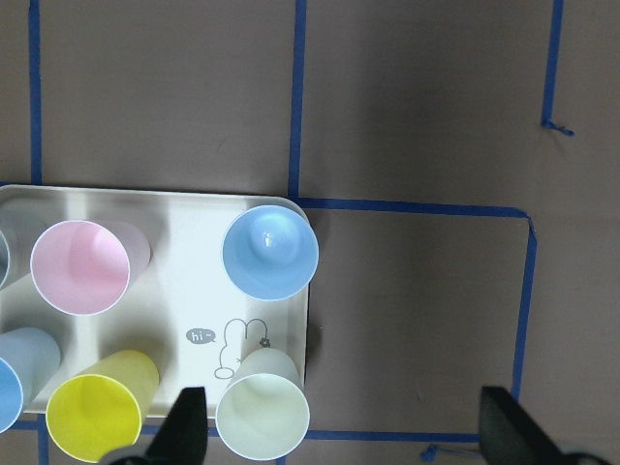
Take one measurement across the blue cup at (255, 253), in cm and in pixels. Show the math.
Real size ≈ 7.7 cm
Edge pixels: (222, 253), (318, 253)
Apparent size = 318 - 222 = 96 px
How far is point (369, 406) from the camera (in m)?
0.464
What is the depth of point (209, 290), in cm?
44.1
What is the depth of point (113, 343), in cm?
44.2
